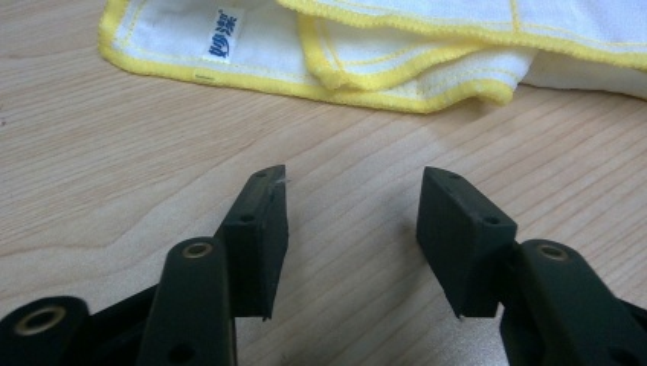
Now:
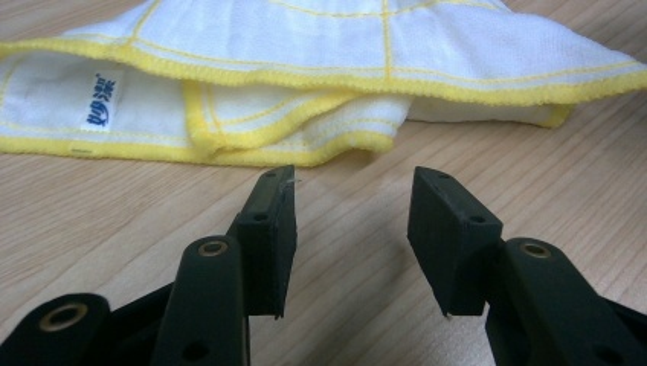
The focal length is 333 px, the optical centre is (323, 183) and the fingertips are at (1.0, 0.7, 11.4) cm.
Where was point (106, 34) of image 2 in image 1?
out of view
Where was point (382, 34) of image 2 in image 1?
out of view
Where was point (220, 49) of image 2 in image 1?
out of view
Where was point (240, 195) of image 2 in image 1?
[357, 132]
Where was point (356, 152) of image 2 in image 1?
[474, 102]
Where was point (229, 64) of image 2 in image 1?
[357, 8]
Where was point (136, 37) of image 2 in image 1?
out of view
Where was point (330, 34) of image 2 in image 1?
out of view
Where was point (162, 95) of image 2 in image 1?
[279, 35]
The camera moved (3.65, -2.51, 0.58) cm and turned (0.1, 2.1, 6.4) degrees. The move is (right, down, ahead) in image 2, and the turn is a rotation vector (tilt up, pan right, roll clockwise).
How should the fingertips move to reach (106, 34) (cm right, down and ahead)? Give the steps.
Match in image 1: out of view, so can't triangulate
Depth ≈ 12.2 cm
Right of the camera ≈ -8.1 cm
Down from the camera ≈ -5.5 cm
From the fingertips = (right, down, depth) − fingertips = (-8.1, -5.5, 12.2) − (1.0, 0.7, 11.4) = (-9.1, -6.2, 0.8) cm
Would the fingertips close on that exact spot? no
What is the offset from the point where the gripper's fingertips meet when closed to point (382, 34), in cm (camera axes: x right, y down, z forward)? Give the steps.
Match in image 1: out of view, so can't triangulate
Depth ≈ 12.8 cm
Right of the camera = (x − centre x) × depth ÷ focal length = (382 − 323) × 12.8 ÷ 333 = 2.3 cm
Down from the camera = (y − centre y) × depth ÷ focal length = (34 − 183) × 12.8 ÷ 333 = -5.7 cm
From the fingertips = (right, down, depth) − fingertips = (2.3, -5.7, 12.8) − (1.0, 0.7, 11.4) = (1.3, -6.4, 1.4) cm
Would the fingertips close on that exact spot? no
